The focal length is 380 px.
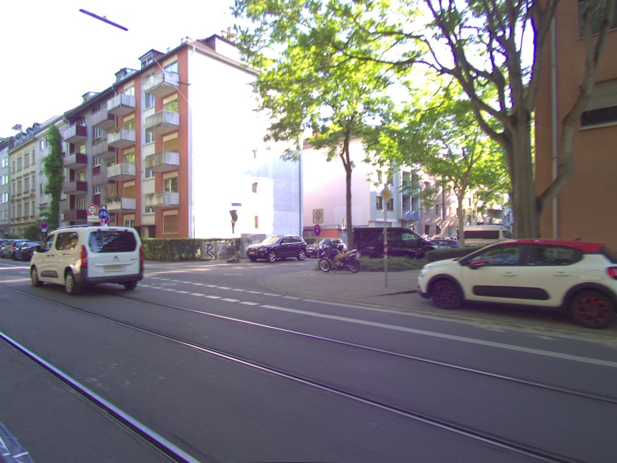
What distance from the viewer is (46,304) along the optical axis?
28.4 feet

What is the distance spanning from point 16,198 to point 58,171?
64.9ft

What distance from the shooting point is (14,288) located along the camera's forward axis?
11.7 meters

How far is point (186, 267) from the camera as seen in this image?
20235mm

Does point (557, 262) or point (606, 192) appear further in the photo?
point (606, 192)

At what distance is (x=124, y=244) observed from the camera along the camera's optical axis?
9.57 m

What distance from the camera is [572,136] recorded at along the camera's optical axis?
35.5ft

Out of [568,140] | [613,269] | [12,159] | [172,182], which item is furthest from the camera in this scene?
[12,159]

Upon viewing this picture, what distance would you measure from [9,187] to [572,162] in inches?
2805

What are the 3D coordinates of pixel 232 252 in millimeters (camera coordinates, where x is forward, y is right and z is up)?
(22086, -4429, -1159)

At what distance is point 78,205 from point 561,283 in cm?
4522

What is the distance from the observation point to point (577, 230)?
12552mm

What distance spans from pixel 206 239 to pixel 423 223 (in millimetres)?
32747

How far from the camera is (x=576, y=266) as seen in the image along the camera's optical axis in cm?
693

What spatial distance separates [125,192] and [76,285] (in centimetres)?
2540

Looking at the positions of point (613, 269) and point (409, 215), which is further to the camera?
point (409, 215)

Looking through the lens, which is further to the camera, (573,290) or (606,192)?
(606,192)

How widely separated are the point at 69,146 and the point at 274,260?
31913 mm

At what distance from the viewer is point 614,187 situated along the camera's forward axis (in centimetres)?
1237

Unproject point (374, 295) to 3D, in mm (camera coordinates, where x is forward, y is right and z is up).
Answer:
(10186, 1723, -1636)

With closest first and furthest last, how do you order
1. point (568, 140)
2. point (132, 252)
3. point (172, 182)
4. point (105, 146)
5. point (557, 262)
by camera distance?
point (557, 262) < point (132, 252) < point (568, 140) < point (172, 182) < point (105, 146)

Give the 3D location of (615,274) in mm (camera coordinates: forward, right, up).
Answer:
(6542, 5049, -692)

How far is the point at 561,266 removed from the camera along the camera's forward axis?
23.1 ft
